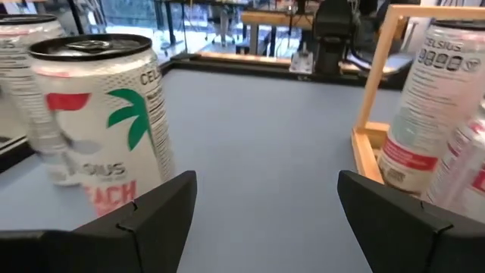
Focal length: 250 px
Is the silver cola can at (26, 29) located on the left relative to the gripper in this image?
Yes.

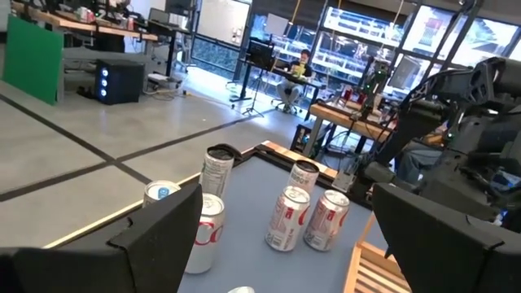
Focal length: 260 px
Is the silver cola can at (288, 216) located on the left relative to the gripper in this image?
No.

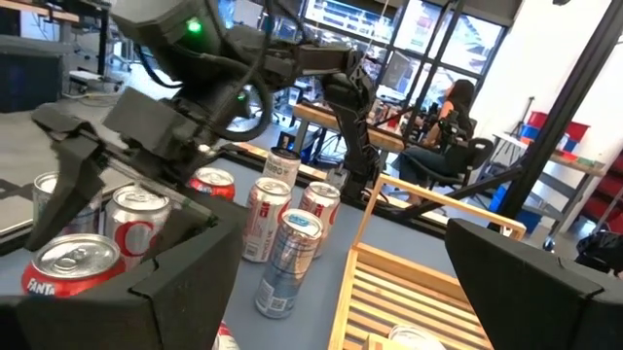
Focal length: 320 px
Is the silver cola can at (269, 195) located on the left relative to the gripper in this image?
Yes.

